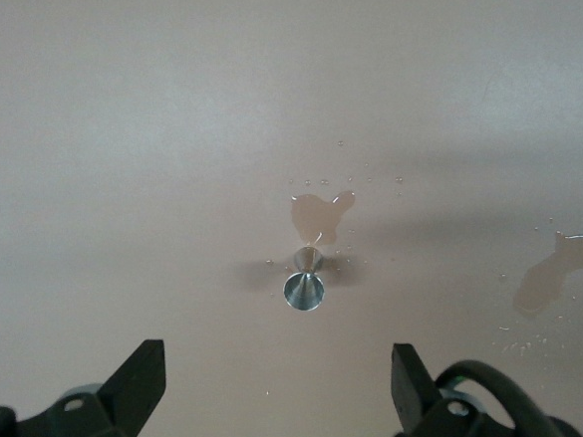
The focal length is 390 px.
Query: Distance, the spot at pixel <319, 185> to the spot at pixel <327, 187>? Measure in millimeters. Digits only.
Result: 11
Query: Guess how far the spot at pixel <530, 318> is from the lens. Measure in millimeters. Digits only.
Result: 556
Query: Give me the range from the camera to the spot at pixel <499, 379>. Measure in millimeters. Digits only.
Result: 601
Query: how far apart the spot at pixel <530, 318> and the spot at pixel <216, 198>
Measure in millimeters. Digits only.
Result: 492
